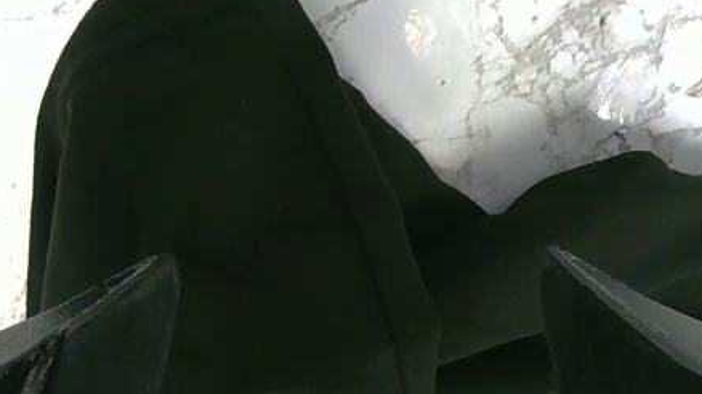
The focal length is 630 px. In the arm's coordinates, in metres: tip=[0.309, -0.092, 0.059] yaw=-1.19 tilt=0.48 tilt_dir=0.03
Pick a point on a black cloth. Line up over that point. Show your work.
Black cloth: pixel (359, 329)
Going straight down, the gripper lands at: (352, 258)
Offset right in the picture ≈ -0.001 m
Offset up in the picture ≈ -0.015 m
Picture right, in the arm's axes = (cos(yaw), sin(yaw)) = (cos(-1.19), sin(-1.19)) = (0.372, -0.928)
Picture up, in the arm's axes = (-sin(yaw), cos(yaw)) = (0.928, 0.372)
Move = offset right * picture right + offset up * picture up = -0.001 * (0.372, -0.928) + (-0.015) * (0.928, 0.372) = (-0.014, -0.005) m
Target = tip + move = (0.309, -0.092) + (-0.014, -0.005) = (0.295, -0.097) m
Distance to move = sqrt((-0.014)^2 + (-0.005)^2) = 0.015 m
Lined up to begin with (within 0.02 m)? 0.015 < 0.02, so yes
